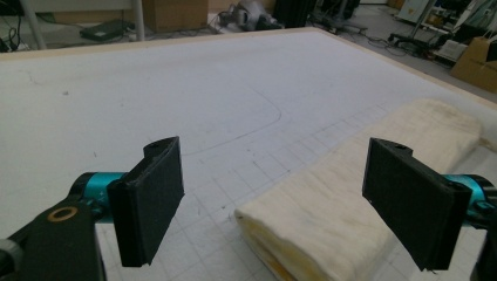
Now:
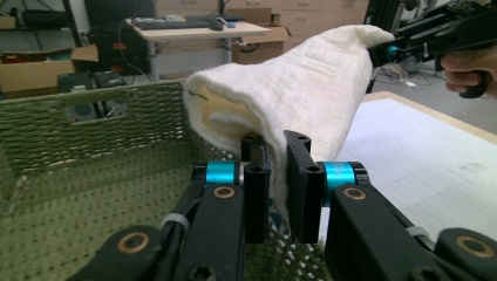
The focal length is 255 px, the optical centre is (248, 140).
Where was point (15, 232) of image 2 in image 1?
out of view
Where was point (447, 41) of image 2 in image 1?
out of view
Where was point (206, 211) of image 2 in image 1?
on the gripper
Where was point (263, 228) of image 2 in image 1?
on the gripper
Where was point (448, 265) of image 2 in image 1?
on the gripper
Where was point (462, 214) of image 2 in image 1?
hidden
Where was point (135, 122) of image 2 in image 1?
out of view
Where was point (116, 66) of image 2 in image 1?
out of view
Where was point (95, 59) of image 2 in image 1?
out of view
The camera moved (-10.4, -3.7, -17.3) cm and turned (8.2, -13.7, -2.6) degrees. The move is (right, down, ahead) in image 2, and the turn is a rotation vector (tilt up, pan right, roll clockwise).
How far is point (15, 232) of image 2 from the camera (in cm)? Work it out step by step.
Same point in image 1: out of view, so can't triangulate
Estimated depth: about 29.8 cm
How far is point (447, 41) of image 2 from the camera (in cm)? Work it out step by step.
Same point in image 1: out of view, so can't triangulate
Estimated depth: about 25.6 cm
